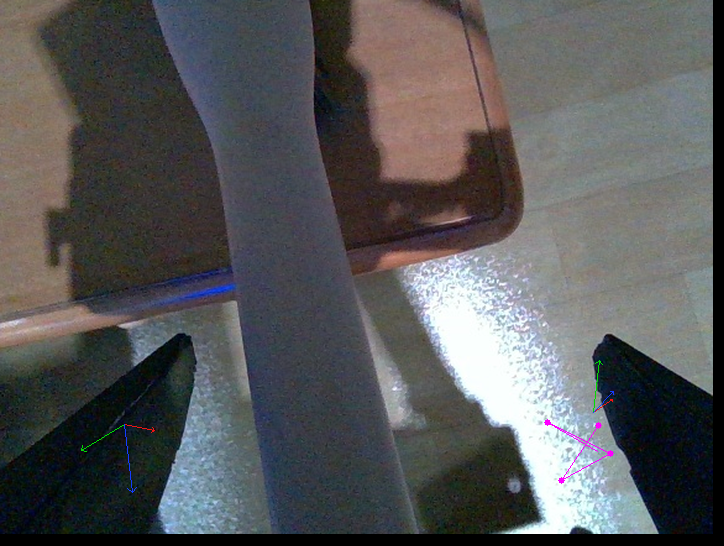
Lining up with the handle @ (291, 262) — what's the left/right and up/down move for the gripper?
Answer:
left by 0.021 metres; up by 0.012 metres
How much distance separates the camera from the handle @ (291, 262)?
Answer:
0.107 metres
